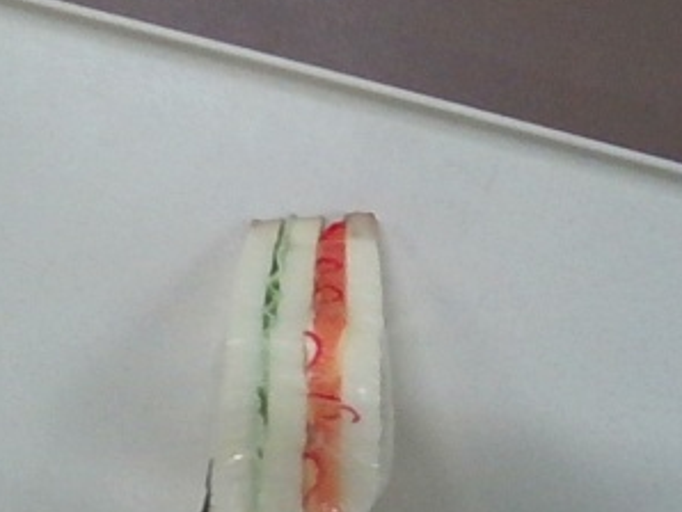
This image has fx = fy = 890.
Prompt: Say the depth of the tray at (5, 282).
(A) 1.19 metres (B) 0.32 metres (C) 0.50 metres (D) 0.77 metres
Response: B

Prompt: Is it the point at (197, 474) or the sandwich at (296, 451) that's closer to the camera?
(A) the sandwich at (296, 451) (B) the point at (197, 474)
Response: A

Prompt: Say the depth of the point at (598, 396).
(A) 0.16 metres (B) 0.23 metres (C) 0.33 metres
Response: C

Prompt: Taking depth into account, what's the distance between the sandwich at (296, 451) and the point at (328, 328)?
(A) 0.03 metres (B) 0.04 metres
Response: B

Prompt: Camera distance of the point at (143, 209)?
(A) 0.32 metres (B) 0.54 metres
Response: A

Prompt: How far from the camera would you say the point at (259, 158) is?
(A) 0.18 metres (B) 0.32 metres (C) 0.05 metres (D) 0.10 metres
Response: B

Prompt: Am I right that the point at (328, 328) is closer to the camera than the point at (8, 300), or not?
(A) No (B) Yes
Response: B

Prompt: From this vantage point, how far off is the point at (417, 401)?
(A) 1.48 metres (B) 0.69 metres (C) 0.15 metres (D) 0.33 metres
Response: D

